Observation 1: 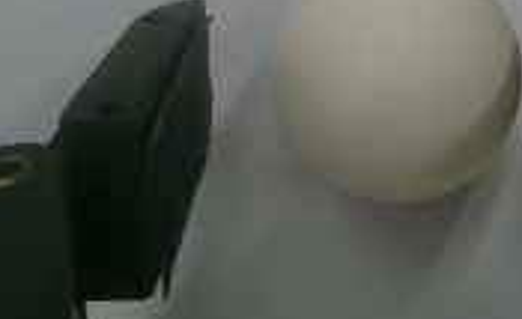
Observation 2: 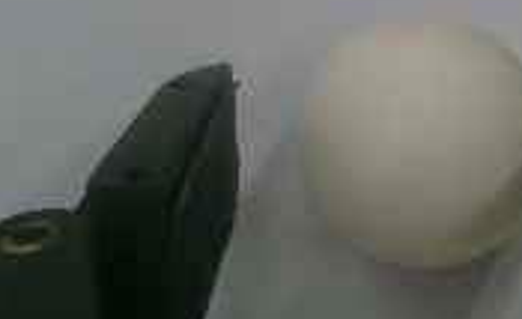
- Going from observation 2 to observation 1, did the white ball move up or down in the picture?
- up
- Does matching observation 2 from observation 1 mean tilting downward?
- no
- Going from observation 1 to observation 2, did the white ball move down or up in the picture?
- down
